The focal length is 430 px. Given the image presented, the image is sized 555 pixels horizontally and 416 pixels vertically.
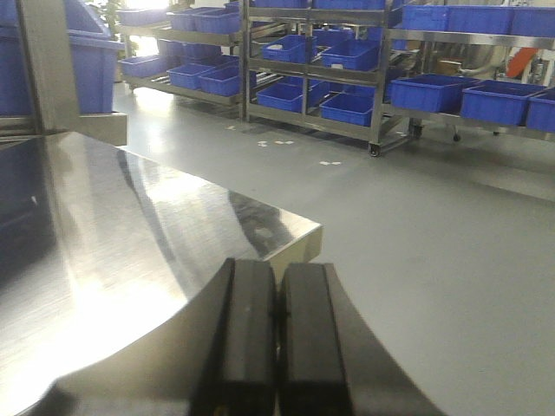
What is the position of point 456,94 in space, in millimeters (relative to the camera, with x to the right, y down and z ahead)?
(1160, -578, 2667)

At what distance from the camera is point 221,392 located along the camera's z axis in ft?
0.24

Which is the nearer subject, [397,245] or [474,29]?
[397,245]

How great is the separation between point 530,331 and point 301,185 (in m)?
1.38

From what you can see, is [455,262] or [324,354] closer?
[324,354]

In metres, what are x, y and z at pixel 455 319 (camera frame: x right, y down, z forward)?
(0.629, 0.442, 1.454)

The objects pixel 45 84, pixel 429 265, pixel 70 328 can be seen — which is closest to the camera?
pixel 70 328

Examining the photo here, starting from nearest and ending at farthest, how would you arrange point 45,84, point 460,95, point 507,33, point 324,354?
point 324,354 → point 45,84 → point 507,33 → point 460,95

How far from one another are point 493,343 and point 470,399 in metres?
0.27

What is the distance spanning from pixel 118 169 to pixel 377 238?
1.51 meters

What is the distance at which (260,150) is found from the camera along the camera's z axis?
10.104 ft

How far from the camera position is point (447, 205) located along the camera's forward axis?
2272mm

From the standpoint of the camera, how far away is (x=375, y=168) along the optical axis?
2.77 meters

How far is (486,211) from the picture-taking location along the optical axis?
2210 mm

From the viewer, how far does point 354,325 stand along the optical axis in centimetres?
8.9

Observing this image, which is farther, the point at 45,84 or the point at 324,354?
the point at 45,84

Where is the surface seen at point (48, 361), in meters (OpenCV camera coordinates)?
(-0.150, 0.119, 0.294)

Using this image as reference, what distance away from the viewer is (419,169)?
2765mm

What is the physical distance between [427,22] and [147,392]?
2.89 metres

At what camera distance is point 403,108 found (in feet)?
8.92

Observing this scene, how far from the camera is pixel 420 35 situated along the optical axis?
258.3 centimetres

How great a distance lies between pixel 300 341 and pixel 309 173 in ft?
8.55

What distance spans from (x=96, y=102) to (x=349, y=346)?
0.99 meters
